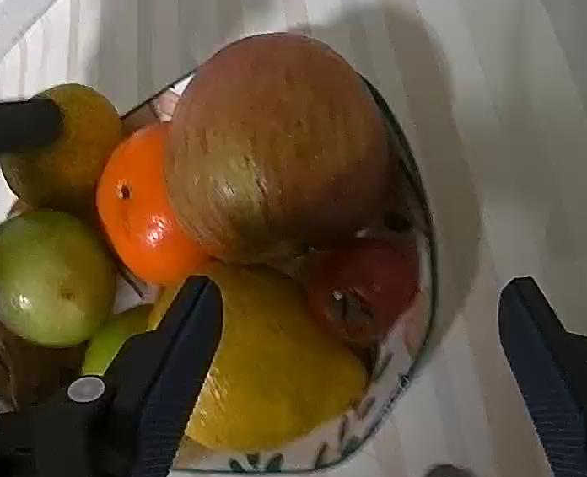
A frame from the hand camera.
[INFO] point [96, 229] rearward offset from point [576, 45]: 5 cm.
[INFO] camera range to point [317, 115]: 13 cm.
[INFO] point [196, 172] z distance from camera: 14 cm.
[INFO] point [150, 166] range from camera: 18 cm.
[INFO] point [392, 385] depth: 15 cm.
[INFO] point [411, 162] depth (from camera): 15 cm.
